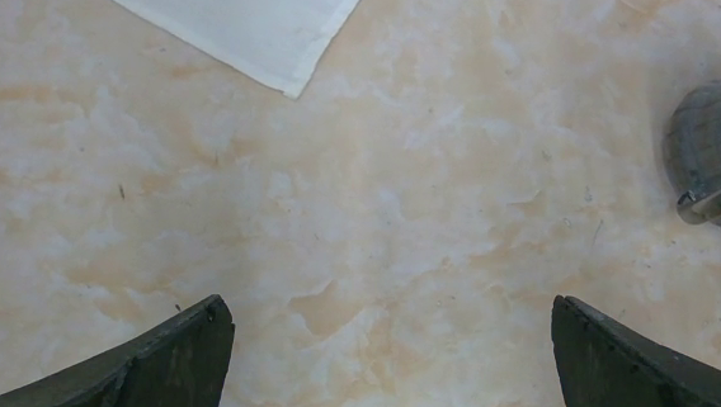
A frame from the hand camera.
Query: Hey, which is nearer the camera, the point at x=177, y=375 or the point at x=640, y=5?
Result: The point at x=177, y=375.
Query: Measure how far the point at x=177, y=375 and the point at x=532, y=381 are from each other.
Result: 266 millimeters.
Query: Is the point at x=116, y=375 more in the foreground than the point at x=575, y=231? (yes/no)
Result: Yes.
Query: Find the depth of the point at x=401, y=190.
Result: 344 millimeters.
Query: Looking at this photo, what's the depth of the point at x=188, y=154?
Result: 333 millimeters.
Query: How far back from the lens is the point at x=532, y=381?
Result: 323 millimeters.
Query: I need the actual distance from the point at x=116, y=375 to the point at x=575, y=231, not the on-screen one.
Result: 317 millimeters.
